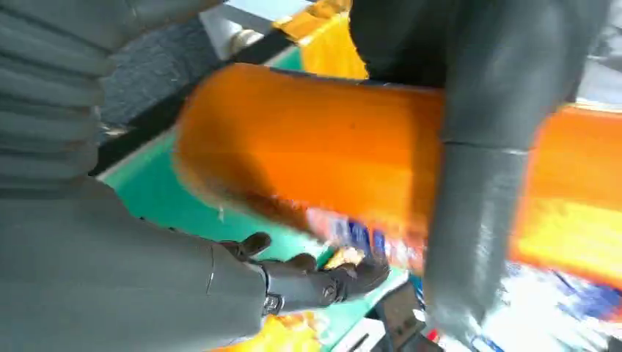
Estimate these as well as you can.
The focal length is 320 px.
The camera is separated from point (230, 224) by 31.3cm.
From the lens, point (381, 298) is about 93.3cm away.
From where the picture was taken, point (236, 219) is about 31.6cm away.
